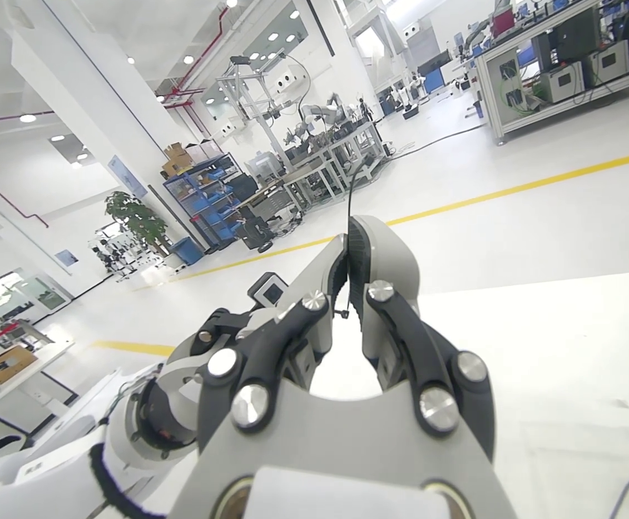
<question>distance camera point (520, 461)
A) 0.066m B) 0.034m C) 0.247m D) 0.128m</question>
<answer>C) 0.247m</answer>
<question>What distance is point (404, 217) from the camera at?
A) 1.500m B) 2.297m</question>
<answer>B) 2.297m</answer>
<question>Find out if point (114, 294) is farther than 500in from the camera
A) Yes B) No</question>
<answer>B) No</answer>
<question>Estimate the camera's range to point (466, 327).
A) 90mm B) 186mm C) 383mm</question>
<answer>C) 383mm</answer>
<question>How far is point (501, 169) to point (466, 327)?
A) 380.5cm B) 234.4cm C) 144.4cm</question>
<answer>B) 234.4cm</answer>
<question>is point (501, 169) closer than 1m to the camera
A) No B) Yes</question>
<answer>A) No</answer>
